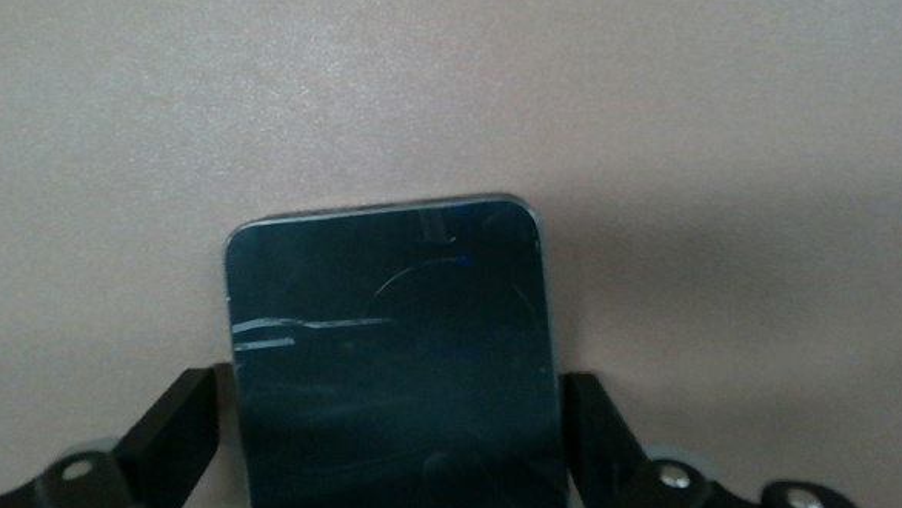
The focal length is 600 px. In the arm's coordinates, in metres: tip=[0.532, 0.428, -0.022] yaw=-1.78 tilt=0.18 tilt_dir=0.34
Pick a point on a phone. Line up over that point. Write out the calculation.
Phone: at (394, 359)
Where the gripper would land: (395, 387)
Error right in the picture ~ 0.004 m
Error up in the picture ~ 0.015 m
Picture right, in the arm's axes = (cos(yaw), sin(yaw)) = (cos(-1.78), sin(-1.78)) = (-0.208, -0.978)
Picture up, in the arm's axes = (-sin(yaw), cos(yaw)) = (0.978, -0.208)
Move = error right * picture right + error up * picture up = 0.004 * (-0.208, -0.978) + 0.015 * (0.978, -0.208) = (0.014, -0.007) m
New position = tip + move = (0.532, 0.428) + (0.014, -0.007) = (0.546, 0.421) m
Distance to move = sqrt(0.014**2 + (-0.007)**2) = 0.016 m
Lined up before moving (within 0.02 m)? 0.016 < 0.02, so yes
